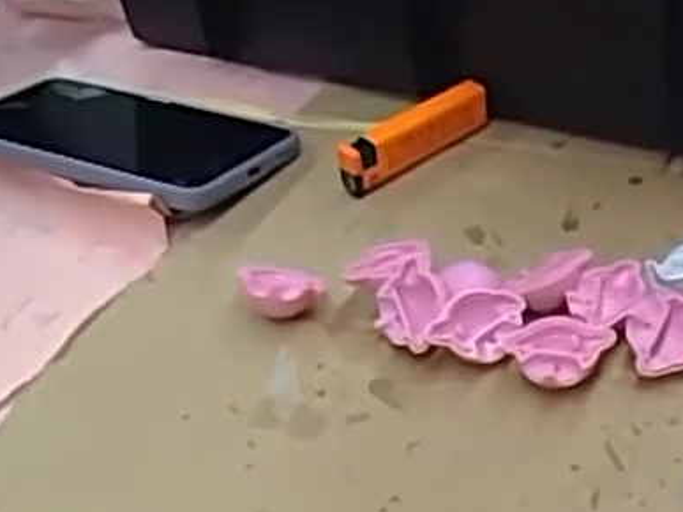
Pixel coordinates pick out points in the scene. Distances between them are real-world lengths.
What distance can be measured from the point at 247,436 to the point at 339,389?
1.51 inches

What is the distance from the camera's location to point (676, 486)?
377 millimetres

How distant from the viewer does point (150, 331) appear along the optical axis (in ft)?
1.550

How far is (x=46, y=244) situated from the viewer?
1.743 ft

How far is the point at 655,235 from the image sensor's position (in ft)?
1.615

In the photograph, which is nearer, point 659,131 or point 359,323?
point 359,323

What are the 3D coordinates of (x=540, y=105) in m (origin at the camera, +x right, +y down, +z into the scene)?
(0.094, -0.071, 0.558)

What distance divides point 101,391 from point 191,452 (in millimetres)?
48

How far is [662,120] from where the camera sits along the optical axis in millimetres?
541

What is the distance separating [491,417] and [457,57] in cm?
19.4

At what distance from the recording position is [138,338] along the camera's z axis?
47.2 cm

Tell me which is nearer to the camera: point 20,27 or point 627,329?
point 627,329

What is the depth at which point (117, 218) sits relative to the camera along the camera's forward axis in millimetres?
523

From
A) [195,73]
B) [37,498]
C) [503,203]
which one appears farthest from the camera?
[195,73]

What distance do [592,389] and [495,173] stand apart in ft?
0.479

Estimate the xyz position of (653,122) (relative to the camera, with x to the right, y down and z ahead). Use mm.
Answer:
(145, -62, 545)

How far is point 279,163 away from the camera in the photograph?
0.545m

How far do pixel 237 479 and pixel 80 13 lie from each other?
0.366 meters

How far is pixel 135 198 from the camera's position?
0.518 meters

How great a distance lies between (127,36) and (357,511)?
0.371 metres

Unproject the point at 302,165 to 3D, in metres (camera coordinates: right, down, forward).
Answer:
(-0.017, -0.041, 0.551)

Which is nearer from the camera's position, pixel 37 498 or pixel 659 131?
pixel 37 498

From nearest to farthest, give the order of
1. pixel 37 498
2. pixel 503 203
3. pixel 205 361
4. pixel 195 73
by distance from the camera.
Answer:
pixel 37 498
pixel 205 361
pixel 503 203
pixel 195 73
